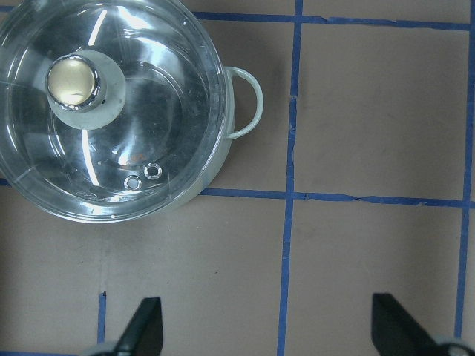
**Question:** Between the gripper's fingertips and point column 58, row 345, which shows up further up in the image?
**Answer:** The gripper's fingertips

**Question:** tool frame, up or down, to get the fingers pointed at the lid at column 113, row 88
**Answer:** Up

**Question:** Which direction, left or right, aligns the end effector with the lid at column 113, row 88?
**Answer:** Left

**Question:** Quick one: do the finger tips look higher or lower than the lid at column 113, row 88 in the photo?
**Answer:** Lower

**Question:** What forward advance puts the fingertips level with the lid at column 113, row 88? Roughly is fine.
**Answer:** 151 mm

